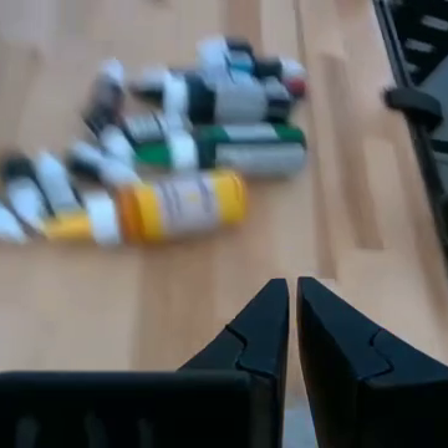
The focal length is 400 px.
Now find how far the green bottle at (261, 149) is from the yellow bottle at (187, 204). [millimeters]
70 mm.
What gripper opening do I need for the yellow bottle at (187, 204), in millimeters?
34 mm.
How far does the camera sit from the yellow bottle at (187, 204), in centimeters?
24.1 cm.
